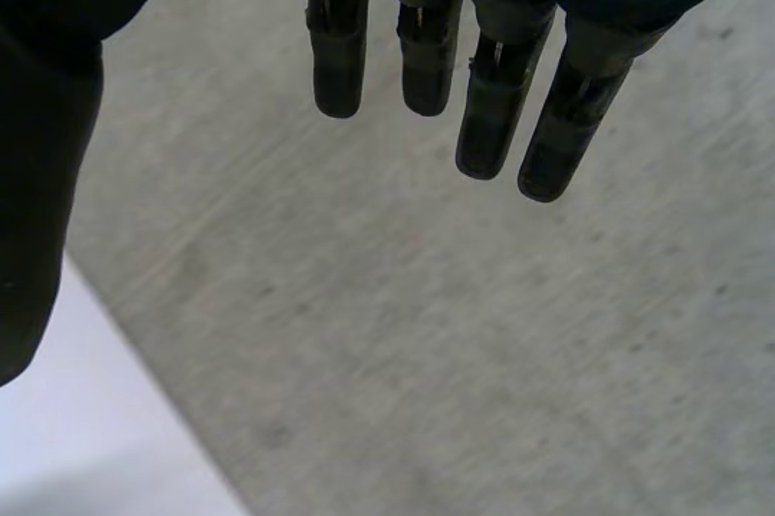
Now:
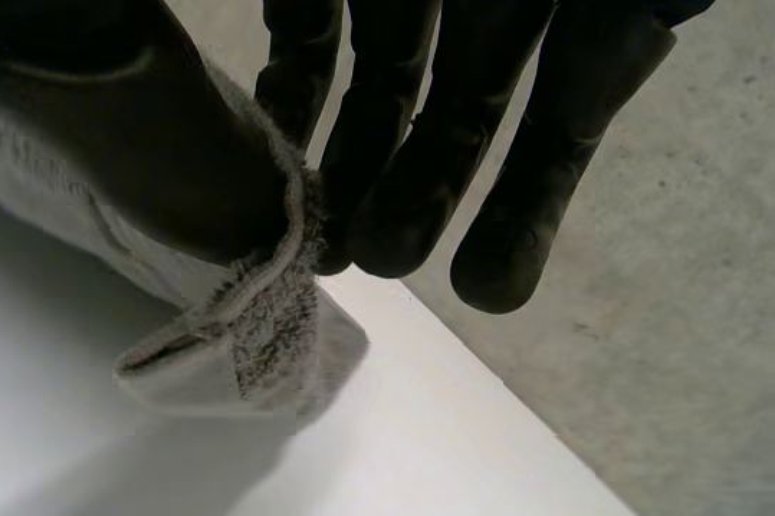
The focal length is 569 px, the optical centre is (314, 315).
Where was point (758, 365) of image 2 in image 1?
out of view
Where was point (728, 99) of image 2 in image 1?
[615, 364]
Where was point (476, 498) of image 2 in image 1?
out of view
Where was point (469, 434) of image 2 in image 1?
out of view
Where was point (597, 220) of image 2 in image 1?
[469, 469]
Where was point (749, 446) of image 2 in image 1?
out of view
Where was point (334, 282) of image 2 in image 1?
[136, 511]
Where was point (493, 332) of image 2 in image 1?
out of view
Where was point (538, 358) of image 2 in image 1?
out of view
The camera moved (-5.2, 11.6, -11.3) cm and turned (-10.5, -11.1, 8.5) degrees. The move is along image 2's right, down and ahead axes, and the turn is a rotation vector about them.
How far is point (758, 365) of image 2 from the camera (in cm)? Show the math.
In image 1: out of view, so can't triangulate
Depth by eye ≈ 55.6 cm
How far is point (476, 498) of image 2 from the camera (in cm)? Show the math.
In image 1: out of view, so can't triangulate
Depth by eye ≈ 49.4 cm
